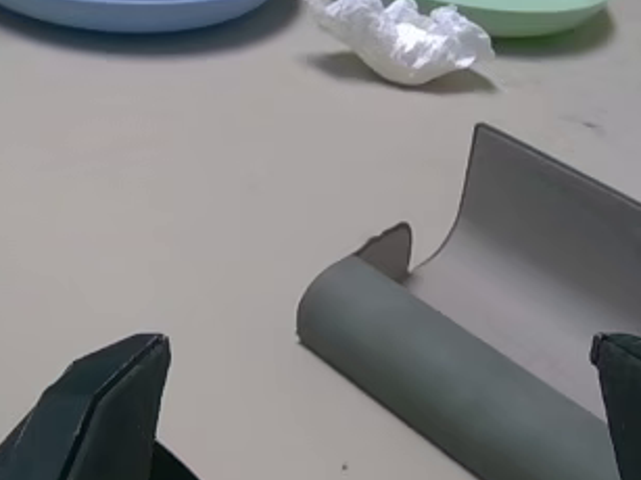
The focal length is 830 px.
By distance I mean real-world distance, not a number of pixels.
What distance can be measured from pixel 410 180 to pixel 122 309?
145 mm

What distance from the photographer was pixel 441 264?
307 mm

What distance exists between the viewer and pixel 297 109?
0.392 m

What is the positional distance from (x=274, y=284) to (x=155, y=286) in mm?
41

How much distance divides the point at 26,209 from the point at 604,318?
0.681 feet

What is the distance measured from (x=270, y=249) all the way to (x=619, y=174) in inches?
7.15

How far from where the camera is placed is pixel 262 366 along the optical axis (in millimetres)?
254

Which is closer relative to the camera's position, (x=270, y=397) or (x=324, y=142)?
(x=270, y=397)

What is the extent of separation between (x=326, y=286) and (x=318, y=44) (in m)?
0.237

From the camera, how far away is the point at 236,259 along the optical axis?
11.58 inches

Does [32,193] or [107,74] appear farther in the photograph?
[107,74]

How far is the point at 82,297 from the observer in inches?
10.47

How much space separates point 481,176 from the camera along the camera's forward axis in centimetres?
29.3

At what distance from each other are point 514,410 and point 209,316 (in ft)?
0.338

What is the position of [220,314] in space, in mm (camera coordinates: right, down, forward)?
(-33, 24, 270)

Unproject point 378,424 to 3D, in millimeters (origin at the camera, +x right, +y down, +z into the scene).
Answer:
(17, 55, 242)

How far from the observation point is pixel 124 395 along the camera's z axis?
10.4 cm

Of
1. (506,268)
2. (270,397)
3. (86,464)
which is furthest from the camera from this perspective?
(506,268)

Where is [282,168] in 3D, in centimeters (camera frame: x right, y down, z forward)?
(-1.6, -3.0, 35.0)

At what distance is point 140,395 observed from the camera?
0.110 m

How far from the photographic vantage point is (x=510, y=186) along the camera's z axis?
11.31 inches

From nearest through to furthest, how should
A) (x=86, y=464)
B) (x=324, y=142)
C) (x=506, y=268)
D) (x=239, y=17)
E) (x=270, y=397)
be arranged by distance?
(x=86, y=464), (x=270, y=397), (x=506, y=268), (x=324, y=142), (x=239, y=17)

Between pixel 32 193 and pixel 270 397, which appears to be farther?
pixel 32 193
